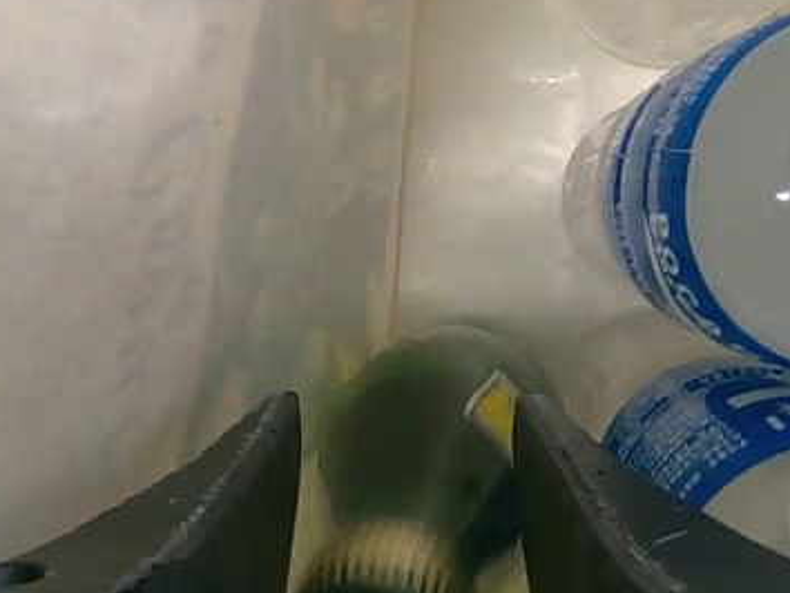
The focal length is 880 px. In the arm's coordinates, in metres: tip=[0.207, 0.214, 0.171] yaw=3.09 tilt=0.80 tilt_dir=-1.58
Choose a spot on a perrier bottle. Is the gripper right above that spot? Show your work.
Perrier bottle: pixel (405, 574)
Going straight down, the gripper lands at: (431, 325)
Gap right in the picture ≈ 0.001 m
Gap up in the picture ≈ -0.021 m
Picture right, in the arm's axes = (cos(yaw), sin(yaw)) = (cos(3.09), sin(3.09)) = (-0.999, 0.052)
Picture up, in the arm's axes = (-sin(yaw), cos(yaw)) = (-0.052, -0.999)
Move = gap right · picture right + gap up · picture up = 0.001 · (-0.999, 0.052) + (-0.021) · (-0.052, -0.999) = (0.000, 0.021) m
Goal = tip + move = (0.207, 0.214) + (0.000, 0.021) = (0.207, 0.235) m
Length of the move = √(0.000² + 0.021²) = 0.021 m
Lined up (within 0.02 m)? 0.021 ≥ 0.02, so no
